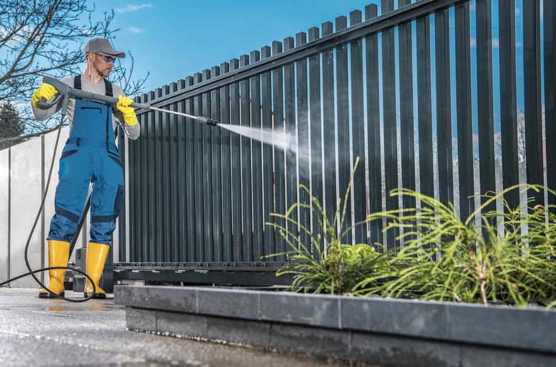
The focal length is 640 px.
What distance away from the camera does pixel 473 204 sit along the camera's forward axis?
418 centimetres

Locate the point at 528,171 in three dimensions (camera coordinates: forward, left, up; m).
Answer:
(3.89, -1.52, 0.07)

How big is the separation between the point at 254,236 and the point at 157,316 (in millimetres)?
2850

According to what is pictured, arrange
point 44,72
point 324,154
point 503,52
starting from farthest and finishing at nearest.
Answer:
point 44,72 > point 324,154 > point 503,52

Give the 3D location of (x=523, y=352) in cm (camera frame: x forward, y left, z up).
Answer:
(181, -69, -48)

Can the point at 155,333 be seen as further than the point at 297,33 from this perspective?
No

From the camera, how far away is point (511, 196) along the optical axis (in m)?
4.00

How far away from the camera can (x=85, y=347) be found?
273 cm

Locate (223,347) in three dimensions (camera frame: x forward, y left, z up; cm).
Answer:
(265, 23, -68)

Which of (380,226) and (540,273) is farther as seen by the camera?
(380,226)

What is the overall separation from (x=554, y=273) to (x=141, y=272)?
514cm

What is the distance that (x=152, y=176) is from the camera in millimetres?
7418

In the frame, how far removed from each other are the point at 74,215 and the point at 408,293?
345 centimetres

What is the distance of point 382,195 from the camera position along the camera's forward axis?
4754 mm

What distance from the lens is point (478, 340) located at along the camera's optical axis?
6.20 ft

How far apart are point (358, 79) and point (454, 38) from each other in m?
0.86

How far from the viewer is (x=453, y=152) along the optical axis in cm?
430

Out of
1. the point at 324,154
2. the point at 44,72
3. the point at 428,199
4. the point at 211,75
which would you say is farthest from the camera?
the point at 44,72

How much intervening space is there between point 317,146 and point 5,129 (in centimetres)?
1162

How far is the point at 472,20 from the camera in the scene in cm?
425

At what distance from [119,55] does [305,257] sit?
3881 millimetres

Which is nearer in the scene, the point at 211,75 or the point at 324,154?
the point at 324,154

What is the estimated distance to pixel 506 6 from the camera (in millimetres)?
4059
